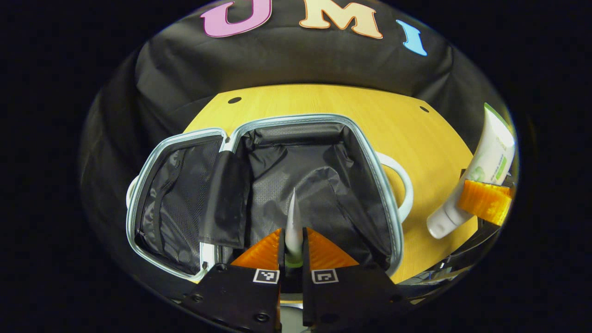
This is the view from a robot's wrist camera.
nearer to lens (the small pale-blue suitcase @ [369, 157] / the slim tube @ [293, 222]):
The slim tube.
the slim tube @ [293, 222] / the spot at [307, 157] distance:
7 in.
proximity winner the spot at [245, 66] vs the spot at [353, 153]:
The spot at [353, 153].
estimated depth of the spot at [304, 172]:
10 in.
